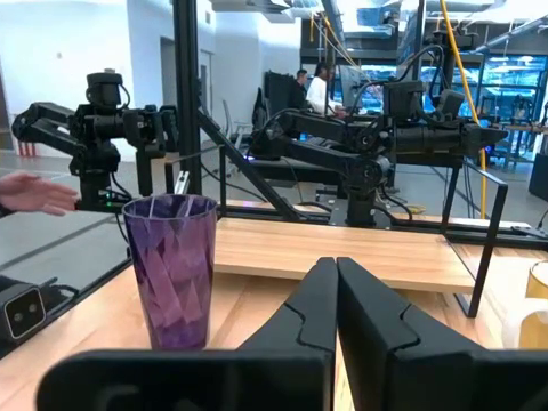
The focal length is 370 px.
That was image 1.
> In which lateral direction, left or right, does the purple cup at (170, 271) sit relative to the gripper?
left
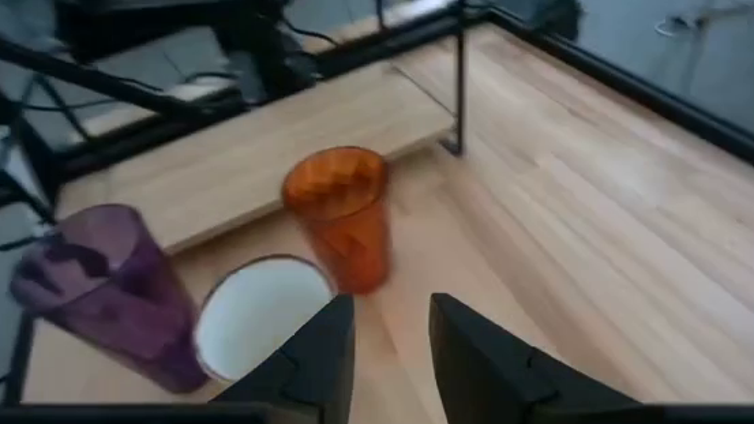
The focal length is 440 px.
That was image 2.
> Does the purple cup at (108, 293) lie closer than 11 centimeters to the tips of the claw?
Nope.
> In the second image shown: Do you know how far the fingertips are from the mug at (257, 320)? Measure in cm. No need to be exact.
18
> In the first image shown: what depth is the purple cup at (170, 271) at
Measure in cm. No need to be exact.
34
